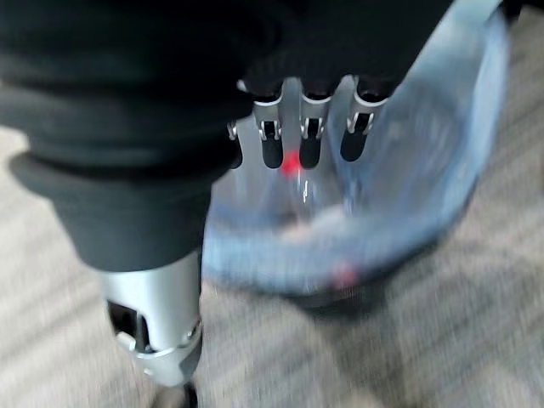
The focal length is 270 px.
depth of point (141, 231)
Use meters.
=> About 0.078 meters
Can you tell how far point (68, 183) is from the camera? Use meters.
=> About 0.065 meters
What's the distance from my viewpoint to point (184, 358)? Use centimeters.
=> About 11.9 centimeters
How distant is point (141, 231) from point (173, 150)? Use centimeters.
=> About 2.8 centimeters
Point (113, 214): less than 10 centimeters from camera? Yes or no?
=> Yes
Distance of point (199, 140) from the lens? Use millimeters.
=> About 69 millimeters
